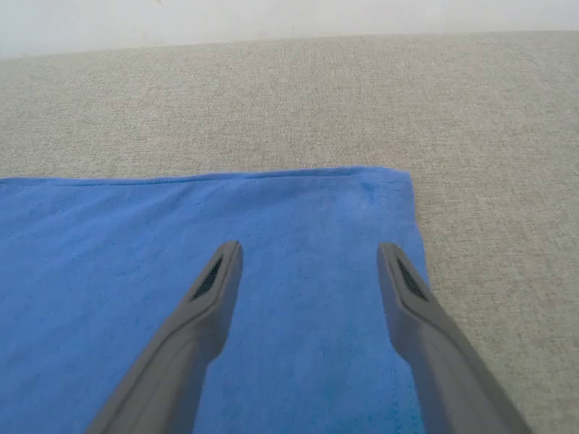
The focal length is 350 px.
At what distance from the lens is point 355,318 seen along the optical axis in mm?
134

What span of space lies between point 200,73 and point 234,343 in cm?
21.7

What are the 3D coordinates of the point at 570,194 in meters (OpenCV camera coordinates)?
(0.143, -0.012, 0.169)

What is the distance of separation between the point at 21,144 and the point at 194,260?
0.495ft

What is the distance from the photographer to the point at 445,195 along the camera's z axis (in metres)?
0.17

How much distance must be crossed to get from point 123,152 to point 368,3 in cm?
35.5

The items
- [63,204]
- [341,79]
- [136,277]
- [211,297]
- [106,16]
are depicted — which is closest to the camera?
[211,297]

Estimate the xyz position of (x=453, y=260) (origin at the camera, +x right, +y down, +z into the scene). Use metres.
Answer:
(0.072, 0.019, 0.150)

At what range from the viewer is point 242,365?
0.420ft

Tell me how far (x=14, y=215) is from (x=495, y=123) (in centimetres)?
26.9

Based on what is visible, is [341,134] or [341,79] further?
[341,79]

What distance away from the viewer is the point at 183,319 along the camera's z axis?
0.08 metres

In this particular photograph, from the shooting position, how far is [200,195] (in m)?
0.18

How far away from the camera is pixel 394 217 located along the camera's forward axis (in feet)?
0.53

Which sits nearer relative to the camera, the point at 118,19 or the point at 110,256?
the point at 110,256

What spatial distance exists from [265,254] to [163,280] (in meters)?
0.04

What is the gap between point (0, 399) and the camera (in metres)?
0.13

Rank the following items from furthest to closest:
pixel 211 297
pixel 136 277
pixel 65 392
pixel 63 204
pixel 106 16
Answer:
1. pixel 106 16
2. pixel 63 204
3. pixel 136 277
4. pixel 65 392
5. pixel 211 297

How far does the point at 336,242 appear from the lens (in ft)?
0.51

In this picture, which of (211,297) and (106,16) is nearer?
(211,297)

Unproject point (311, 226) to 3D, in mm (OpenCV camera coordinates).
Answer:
(10, 4, 163)

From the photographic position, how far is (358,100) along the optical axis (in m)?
0.23

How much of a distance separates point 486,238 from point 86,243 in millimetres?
183
